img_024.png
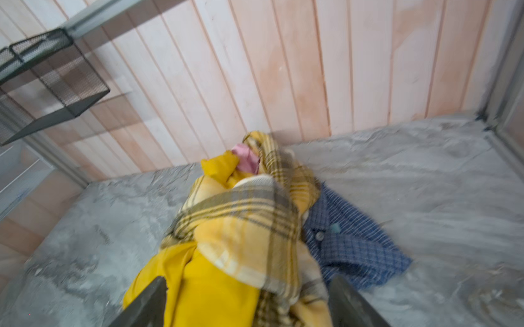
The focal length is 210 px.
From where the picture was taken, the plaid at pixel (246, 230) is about 7.4 inches away.
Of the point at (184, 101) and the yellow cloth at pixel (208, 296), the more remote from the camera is the point at (184, 101).
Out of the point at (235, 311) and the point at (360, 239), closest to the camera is the point at (235, 311).
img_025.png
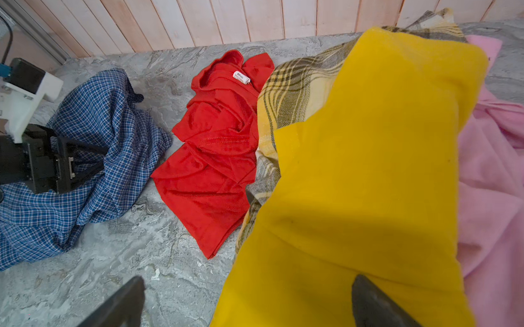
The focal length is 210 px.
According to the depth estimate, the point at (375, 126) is 5.5 inches from the camera.
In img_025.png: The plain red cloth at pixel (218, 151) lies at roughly 11.5 inches from the camera.
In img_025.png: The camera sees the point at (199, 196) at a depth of 11.6 inches.
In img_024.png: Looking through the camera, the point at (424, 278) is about 10.7 inches away.
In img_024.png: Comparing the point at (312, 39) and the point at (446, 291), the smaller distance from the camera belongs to the point at (446, 291).
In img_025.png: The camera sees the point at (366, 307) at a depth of 3.4 inches.
